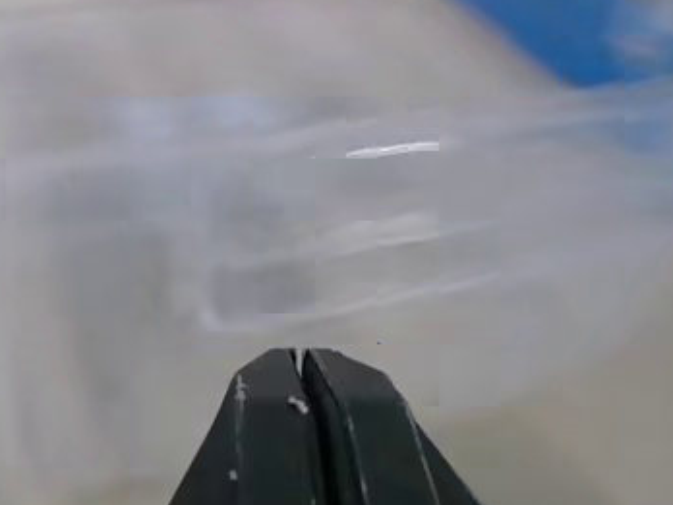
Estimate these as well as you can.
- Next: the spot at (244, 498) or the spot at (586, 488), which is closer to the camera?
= spot at (244, 498)
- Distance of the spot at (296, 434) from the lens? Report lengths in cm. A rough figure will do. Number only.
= 7
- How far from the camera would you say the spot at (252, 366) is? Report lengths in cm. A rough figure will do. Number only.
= 9
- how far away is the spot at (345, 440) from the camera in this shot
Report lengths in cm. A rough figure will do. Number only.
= 7
